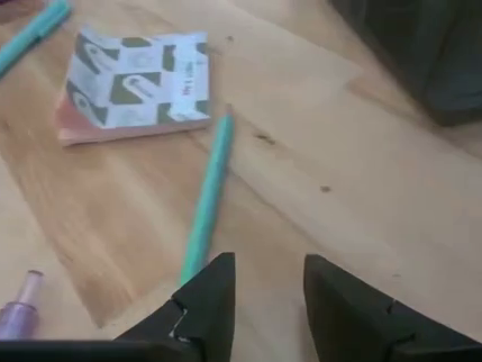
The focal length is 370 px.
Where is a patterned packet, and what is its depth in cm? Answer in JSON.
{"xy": [136, 83], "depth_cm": 19.5}
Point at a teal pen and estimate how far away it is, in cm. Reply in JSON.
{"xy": [206, 207], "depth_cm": 14.9}
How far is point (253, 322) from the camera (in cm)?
12.2
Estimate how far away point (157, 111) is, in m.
0.181
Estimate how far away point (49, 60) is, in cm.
23.5
